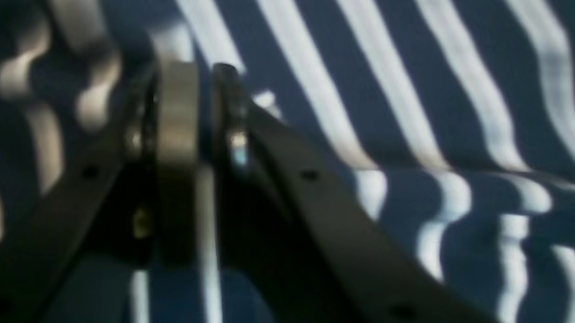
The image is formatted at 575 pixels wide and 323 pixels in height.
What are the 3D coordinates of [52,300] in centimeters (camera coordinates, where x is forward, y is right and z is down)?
(5.6, -2.9, 1.8)

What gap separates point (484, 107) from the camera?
0.168 m

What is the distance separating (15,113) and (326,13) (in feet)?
0.333

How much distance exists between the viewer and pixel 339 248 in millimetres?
69

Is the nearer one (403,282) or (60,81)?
(403,282)

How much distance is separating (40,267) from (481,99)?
0.148 m

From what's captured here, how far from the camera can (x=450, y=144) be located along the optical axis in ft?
0.545

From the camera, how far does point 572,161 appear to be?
0.179m

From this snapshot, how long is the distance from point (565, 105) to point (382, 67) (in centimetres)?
6.4

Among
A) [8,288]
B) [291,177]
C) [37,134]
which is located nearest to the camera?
[8,288]

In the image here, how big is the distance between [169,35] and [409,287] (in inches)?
4.16

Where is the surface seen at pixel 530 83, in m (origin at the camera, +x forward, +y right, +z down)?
(0.172, 0.078, -0.026)

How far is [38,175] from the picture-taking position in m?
0.133

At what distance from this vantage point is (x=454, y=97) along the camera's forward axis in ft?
0.543

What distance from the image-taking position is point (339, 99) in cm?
15.6

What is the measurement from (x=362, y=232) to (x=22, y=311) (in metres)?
0.047

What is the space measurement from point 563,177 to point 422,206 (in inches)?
1.99

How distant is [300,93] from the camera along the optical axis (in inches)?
6.01

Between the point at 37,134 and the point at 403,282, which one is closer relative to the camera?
the point at 403,282

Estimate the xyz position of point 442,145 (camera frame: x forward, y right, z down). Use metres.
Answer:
(0.166, 0.049, -0.006)

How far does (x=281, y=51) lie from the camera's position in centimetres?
15.0

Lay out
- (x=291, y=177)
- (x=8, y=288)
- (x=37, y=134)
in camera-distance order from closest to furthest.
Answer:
(x=8, y=288) < (x=291, y=177) < (x=37, y=134)

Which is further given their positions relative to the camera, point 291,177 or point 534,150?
point 534,150
